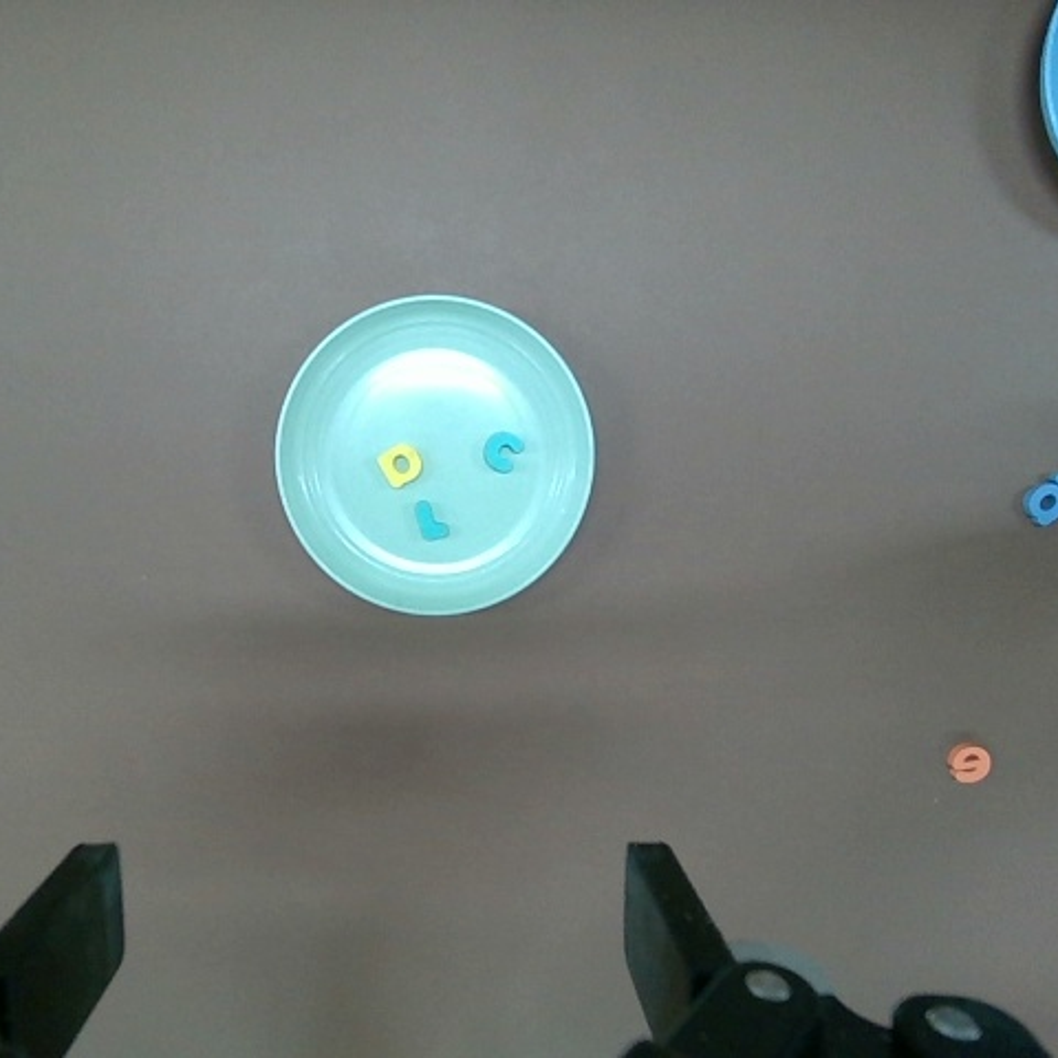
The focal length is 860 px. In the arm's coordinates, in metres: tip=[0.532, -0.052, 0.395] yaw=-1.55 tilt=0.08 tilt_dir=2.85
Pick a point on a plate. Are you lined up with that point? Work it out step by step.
Plate: at (435, 435)
Where the gripper would land: (429, 535)
Gap right in the image: about 0.005 m
Gap up in the image: about 0.065 m
Image right, in the arm's axes = (cos(yaw), sin(yaw)) = (cos(-1.55), sin(-1.55)) = (0.021, -1.000)
Image up, in the arm's axes = (-sin(yaw), cos(yaw)) = (1.000, 0.021)
Move = gap right * image right + gap up * image up = 0.005 * (0.021, -1.000) + 0.065 * (1.000, 0.021) = (0.065, -0.004) m
Target = tip + move = (0.532, -0.052) + (0.065, -0.004) = (0.597, -0.056) m
Length of the move = sqrt(0.065^2 + (-0.004)^2) = 0.065 m
Lined up (within 0.02 m)? 0.065 >= 0.02, so no
